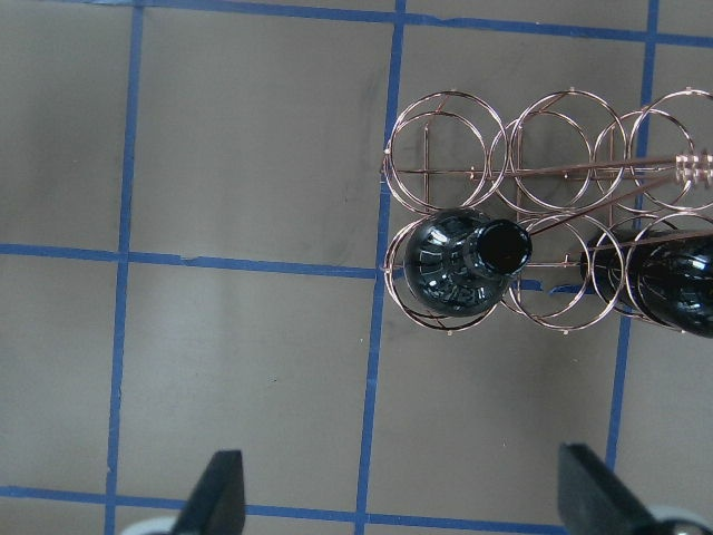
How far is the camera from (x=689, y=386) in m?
0.50

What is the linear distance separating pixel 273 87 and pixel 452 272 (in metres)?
0.28

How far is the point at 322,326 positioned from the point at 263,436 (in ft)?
0.40

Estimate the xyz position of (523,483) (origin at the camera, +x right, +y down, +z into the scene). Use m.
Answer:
(0.156, 0.214, 0.502)

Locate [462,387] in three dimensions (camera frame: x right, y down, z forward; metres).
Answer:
(0.096, 0.119, 0.497)

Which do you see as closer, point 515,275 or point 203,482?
point 203,482

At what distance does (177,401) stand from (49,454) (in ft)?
0.45

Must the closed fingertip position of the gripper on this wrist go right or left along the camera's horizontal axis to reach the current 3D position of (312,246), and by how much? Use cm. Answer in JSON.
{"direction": "left", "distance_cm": 5.9}

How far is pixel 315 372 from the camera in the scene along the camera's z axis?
497 mm

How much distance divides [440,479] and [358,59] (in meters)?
0.41

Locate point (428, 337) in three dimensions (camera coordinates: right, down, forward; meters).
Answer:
(0.063, 0.070, 0.495)

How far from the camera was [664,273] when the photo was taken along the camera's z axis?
34.7 cm

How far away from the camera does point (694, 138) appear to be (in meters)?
0.49

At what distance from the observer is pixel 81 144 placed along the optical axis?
0.48m

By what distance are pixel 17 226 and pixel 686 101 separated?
646 mm

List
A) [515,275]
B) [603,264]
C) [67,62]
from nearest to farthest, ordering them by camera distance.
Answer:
[515,275] < [603,264] < [67,62]

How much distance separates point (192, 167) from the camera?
0.49m

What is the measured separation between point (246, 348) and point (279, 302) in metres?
0.05

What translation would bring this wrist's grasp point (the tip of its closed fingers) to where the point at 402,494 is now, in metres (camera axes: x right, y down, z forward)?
(0.028, 0.165, 0.343)

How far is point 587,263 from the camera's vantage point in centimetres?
44.5

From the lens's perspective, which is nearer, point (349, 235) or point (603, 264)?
point (603, 264)

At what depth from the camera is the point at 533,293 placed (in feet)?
1.62

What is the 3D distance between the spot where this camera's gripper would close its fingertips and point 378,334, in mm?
335

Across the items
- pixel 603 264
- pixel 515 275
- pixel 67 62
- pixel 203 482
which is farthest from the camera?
pixel 67 62

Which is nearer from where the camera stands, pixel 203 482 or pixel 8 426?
pixel 203 482

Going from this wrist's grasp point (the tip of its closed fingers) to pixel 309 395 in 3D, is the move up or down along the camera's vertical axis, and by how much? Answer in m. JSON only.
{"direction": "down", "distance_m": 0.066}

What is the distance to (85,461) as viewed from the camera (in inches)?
19.75
